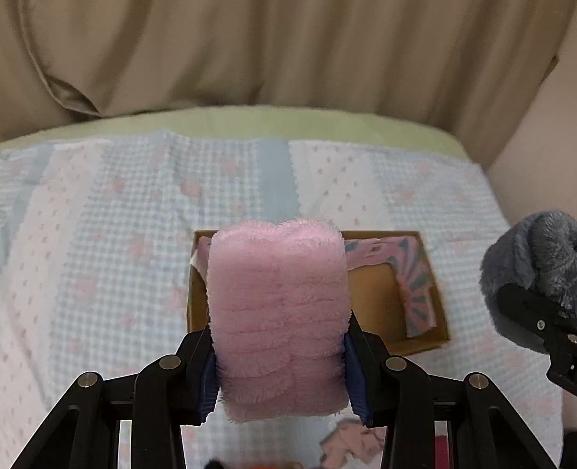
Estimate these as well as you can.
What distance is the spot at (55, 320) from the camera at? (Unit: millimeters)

334

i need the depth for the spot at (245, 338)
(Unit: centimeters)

8.8

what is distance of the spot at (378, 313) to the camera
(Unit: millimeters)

427

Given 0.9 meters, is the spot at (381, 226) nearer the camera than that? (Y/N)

Y

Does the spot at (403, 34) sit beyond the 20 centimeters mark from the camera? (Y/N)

Y

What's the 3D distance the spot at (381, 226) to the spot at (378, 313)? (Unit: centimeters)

19.3

